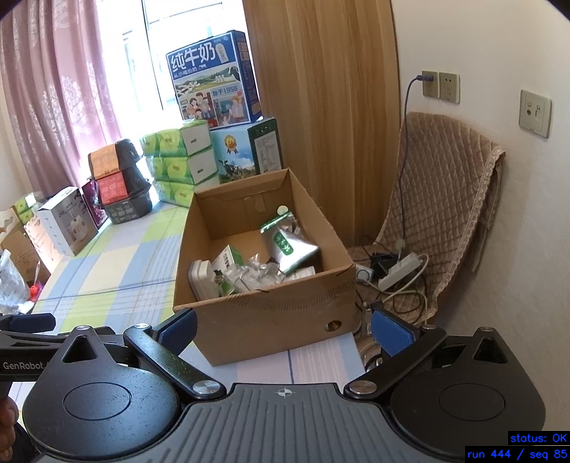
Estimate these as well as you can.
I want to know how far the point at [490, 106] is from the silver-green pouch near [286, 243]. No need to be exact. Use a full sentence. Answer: A string stretched from the point at [490, 106] to the silver-green pouch near [286, 243] would measure 58 cm.
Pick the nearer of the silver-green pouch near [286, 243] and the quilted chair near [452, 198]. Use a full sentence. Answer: Depth-wise, of the silver-green pouch near [286, 243] and the quilted chair near [452, 198], the nearer is the silver-green pouch.
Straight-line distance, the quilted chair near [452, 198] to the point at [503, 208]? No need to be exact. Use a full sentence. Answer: The direct distance between the quilted chair near [452, 198] and the point at [503, 208] works out to 15 cm.
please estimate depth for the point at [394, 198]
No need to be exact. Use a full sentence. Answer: Judging by eye, the point at [394, 198] is 88 cm from the camera.
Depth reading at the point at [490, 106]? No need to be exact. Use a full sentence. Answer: The point at [490, 106] has a depth from the camera of 42 cm.
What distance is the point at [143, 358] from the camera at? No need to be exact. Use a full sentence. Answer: The estimated depth of the point at [143, 358] from the camera is 7 cm.
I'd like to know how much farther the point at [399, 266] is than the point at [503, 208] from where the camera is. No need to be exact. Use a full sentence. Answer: The distance from the camera to the point at [399, 266] minus the distance to the point at [503, 208] comes out to 29 cm.
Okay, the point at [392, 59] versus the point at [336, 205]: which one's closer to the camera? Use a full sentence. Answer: Between the point at [392, 59] and the point at [336, 205], the lens is nearest to the point at [392, 59].
